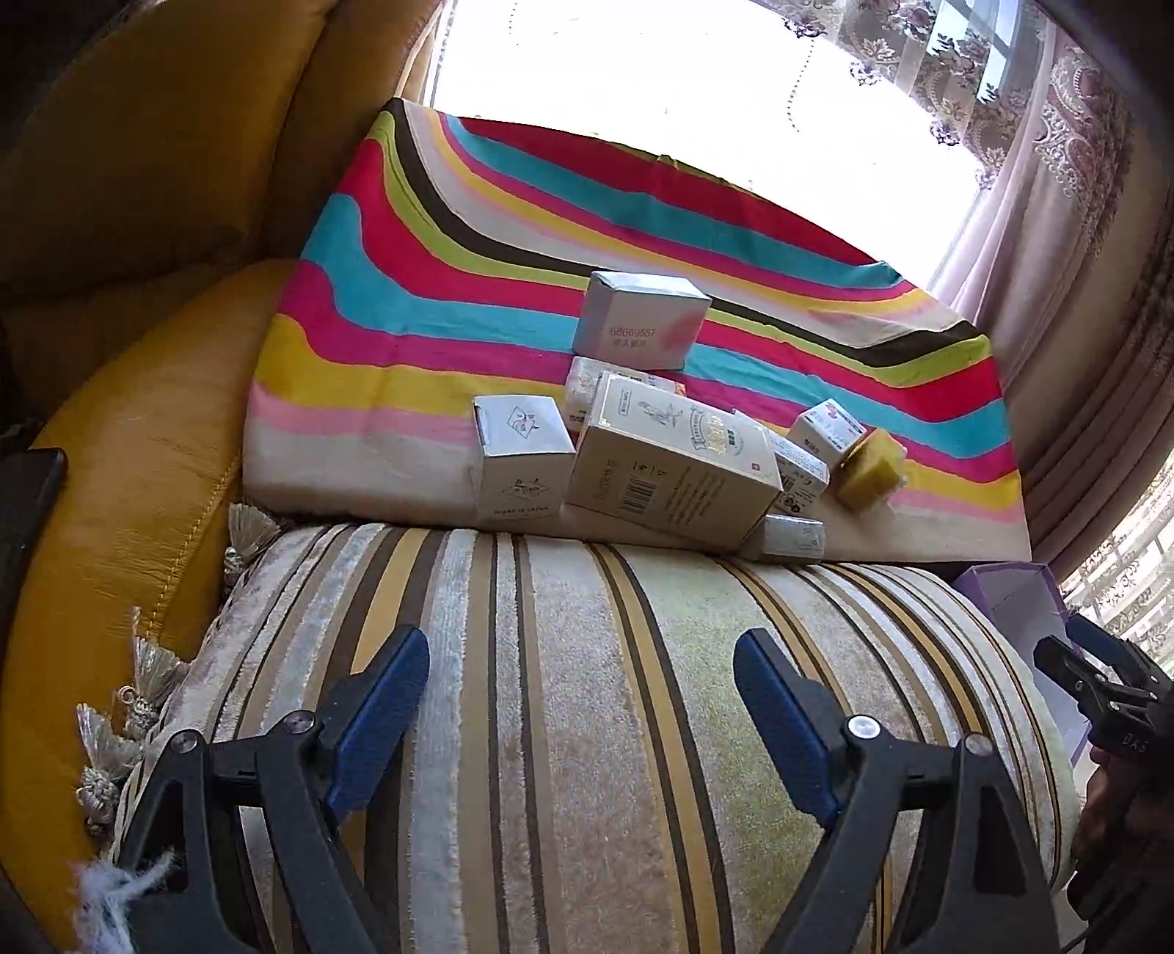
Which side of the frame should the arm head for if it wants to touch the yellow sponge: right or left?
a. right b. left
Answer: a
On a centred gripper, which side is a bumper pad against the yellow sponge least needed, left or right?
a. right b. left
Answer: b
